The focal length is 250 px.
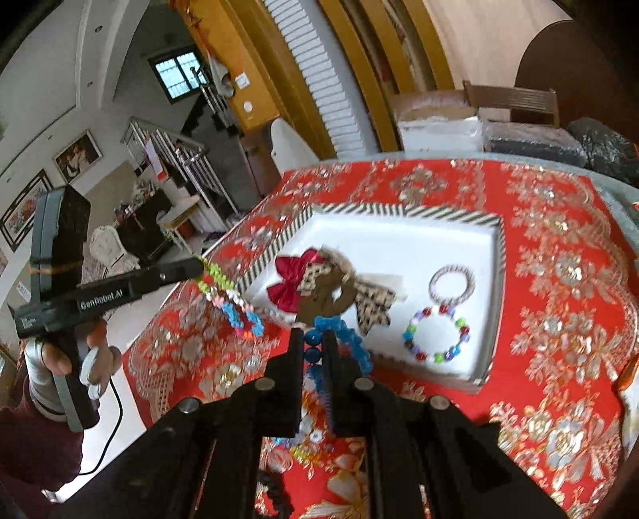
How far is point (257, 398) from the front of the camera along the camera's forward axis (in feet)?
0.234

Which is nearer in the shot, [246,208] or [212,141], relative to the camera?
[246,208]

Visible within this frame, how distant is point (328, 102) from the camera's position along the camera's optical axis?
3.328ft

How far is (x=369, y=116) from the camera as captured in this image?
1.109 meters

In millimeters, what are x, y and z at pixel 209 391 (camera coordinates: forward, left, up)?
(275, 129, -154)

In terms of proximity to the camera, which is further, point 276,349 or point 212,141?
point 212,141

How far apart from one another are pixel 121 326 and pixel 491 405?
3214mm

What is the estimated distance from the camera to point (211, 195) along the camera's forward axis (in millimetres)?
2366

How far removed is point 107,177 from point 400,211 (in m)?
4.534

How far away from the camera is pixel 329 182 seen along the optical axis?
60.3 centimetres

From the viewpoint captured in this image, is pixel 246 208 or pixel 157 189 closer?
pixel 246 208

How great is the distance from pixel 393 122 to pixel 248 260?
966mm

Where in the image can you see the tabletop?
[559, 280]

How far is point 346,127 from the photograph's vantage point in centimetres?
108.2

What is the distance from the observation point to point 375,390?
74 millimetres

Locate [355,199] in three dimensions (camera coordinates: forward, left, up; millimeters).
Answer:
(480, -97, 151)

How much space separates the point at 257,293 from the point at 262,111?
1.210 metres

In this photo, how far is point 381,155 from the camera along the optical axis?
609mm

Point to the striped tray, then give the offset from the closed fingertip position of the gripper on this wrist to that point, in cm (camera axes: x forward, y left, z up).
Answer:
[491, 304], offset (7.7, -19.5, 0.4)
